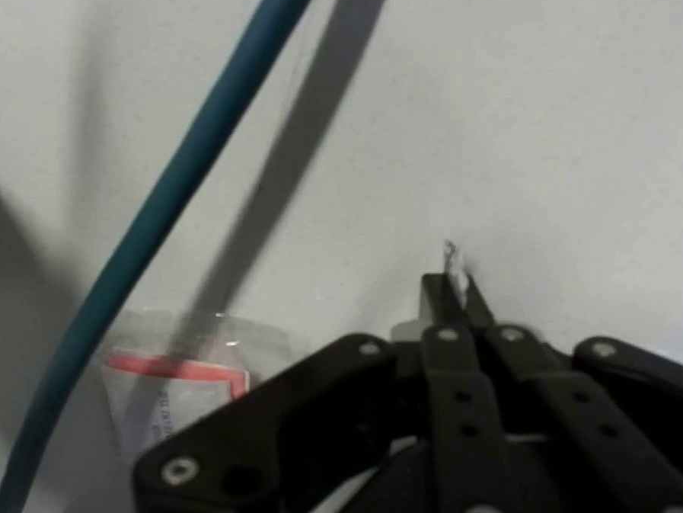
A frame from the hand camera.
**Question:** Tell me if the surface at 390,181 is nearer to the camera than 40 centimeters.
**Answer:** Yes.

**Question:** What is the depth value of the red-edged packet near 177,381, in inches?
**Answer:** 7 inches.

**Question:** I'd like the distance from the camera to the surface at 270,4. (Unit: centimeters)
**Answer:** 10 centimeters.

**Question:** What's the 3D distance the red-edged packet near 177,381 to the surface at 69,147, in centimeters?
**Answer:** 8 centimeters.

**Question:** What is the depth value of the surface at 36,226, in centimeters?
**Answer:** 16 centimeters.

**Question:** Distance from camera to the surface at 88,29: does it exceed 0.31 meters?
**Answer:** No.

